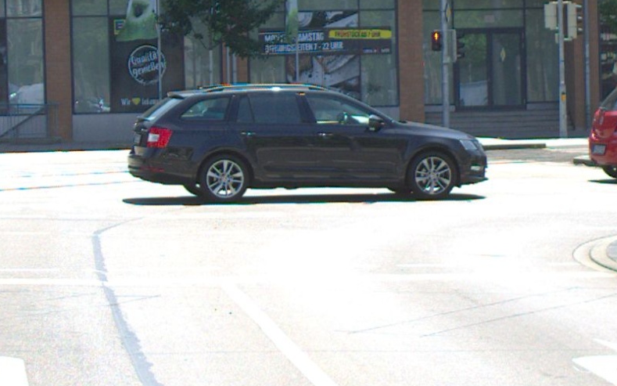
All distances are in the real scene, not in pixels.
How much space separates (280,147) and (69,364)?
18.4 meters

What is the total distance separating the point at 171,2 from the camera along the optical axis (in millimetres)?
79085

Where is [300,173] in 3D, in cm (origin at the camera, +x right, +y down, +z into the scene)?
(-10, -24, 3384)

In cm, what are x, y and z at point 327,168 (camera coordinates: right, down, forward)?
(23, -30, 3395)

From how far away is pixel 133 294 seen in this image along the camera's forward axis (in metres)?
20.7

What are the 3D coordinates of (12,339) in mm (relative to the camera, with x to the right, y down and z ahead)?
(-1875, 920, 16909)

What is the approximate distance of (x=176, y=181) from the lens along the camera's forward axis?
3373cm

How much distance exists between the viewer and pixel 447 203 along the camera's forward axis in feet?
111

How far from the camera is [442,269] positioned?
23.5 metres

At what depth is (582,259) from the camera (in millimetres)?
24760

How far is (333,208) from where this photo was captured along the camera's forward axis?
3270 cm

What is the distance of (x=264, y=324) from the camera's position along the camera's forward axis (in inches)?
715

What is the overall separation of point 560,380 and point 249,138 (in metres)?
19.3

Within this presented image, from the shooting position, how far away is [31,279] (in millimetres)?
22060
